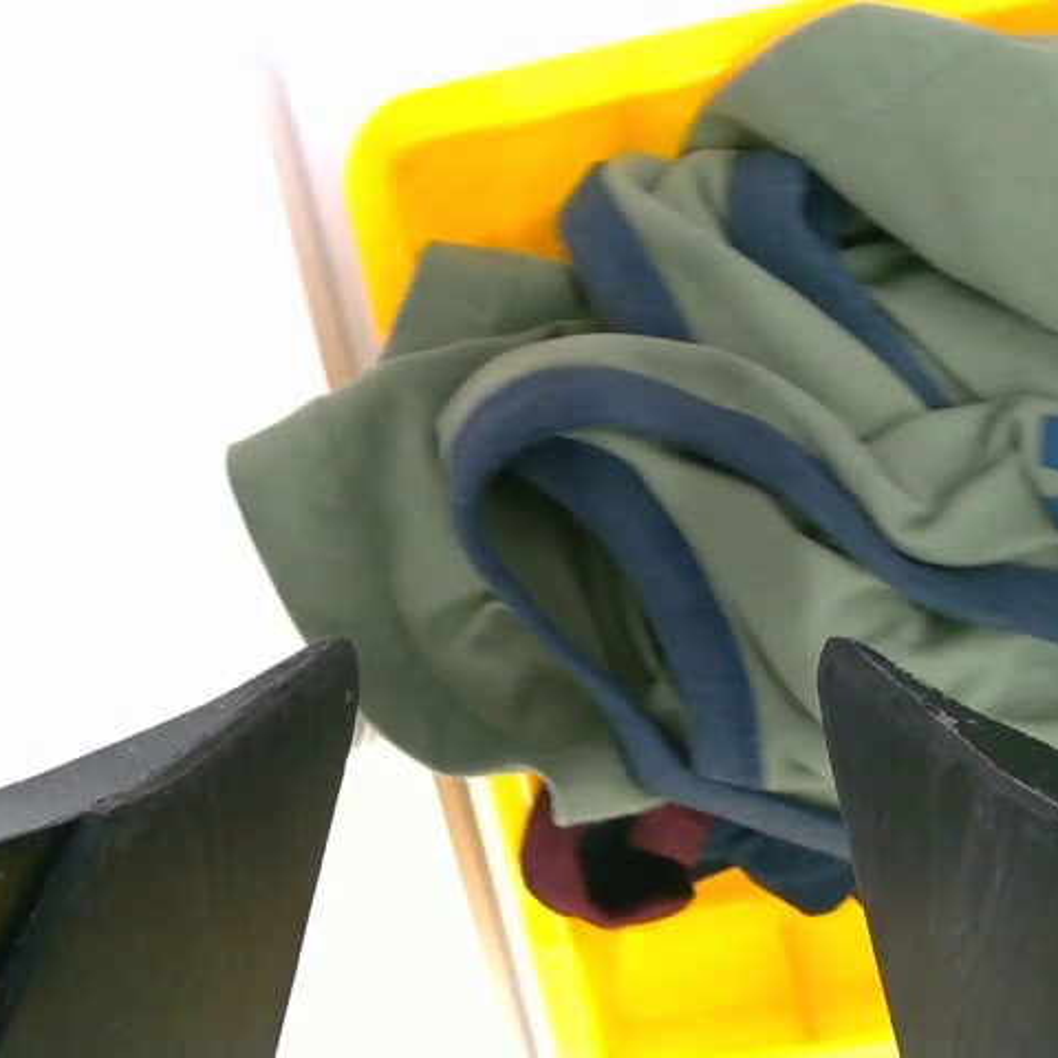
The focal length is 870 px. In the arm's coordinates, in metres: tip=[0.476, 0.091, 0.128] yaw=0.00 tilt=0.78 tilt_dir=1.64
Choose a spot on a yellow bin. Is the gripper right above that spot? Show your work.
Yellow bin: at (472, 159)
Spot straight below the gripper: (599, 614)
Error right in the picture ~ -0.030 m
Error up in the picture ~ 0.099 m
Picture right, in the arm's axes = (cos(yaw), sin(yaw)) = (cos(0.00), sin(0.00)) = (1.000, 0.000)
Picture up, in the arm's axes = (-sin(yaw), cos(yaw)) = (0.000, 1.000)
Move = error right * picture right + error up * picture up = -0.030 * (1.000, 0.000) + 0.099 * (0.000, 1.000) = (-0.030, 0.099) m
New position = tip + move = (0.476, 0.091) + (-0.030, 0.099) = (0.446, 0.190) m
Distance to move = sqrt((-0.030)**2 + 0.099**2) = 0.103 m
Lined up (within 0.02 m)? 0.103 >= 0.02, so no
